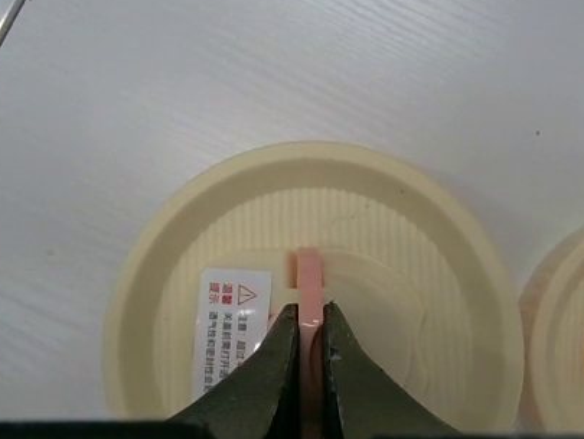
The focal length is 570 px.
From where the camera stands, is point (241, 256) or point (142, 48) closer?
point (241, 256)

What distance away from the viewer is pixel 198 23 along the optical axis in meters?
0.24

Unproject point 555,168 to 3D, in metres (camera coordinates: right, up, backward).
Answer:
(0.105, 0.020, -0.220)

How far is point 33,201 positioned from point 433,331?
0.16 m

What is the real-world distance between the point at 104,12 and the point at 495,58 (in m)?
0.16

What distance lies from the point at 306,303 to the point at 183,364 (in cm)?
4.9

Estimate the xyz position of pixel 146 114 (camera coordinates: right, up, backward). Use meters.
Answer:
(-0.058, 0.042, -0.232)

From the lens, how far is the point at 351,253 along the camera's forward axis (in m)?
0.17

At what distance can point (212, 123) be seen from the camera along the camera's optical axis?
230 mm

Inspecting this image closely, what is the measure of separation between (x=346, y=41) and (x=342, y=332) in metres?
0.14

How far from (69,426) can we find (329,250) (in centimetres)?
13.4

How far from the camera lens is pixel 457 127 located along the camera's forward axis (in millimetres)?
224

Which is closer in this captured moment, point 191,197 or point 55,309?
point 191,197

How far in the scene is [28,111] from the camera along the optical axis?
0.771 ft

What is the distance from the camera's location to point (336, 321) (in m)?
0.14

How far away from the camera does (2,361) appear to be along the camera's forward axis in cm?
22.1

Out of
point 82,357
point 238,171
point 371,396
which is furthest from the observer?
point 82,357

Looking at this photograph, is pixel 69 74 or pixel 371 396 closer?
pixel 371 396

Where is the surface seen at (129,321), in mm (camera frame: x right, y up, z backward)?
(-47, -29, -164)

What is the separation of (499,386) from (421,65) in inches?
5.18

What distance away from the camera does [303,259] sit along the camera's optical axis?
0.512ft

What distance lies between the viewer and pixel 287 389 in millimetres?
97

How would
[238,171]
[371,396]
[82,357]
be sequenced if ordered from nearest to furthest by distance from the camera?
[371,396] → [238,171] → [82,357]
